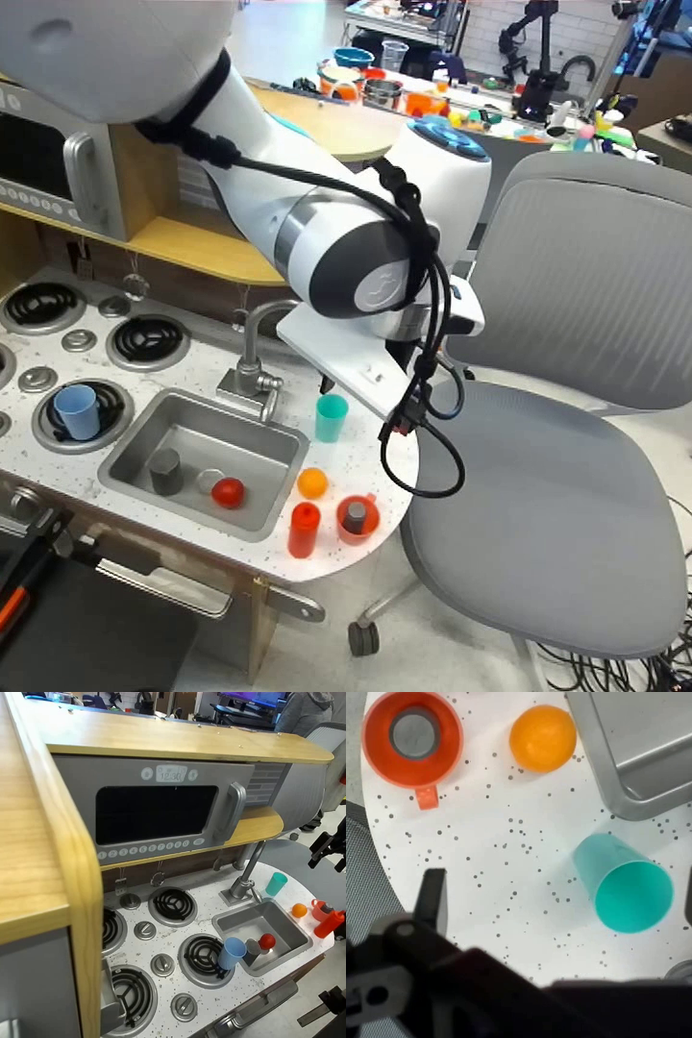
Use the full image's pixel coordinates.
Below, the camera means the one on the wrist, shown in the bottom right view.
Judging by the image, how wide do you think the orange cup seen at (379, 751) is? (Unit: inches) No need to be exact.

Best guess: 2 inches.

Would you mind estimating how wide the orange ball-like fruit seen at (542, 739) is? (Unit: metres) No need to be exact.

I'd put it at 0.04 metres.

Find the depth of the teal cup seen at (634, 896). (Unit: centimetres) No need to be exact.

Around 28 centimetres.

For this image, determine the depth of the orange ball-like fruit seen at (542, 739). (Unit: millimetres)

Estimated at 265 millimetres.

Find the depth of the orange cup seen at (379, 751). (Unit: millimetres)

262 millimetres from the camera.

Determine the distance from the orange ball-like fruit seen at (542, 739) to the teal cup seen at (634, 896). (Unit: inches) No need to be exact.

approx 4 inches

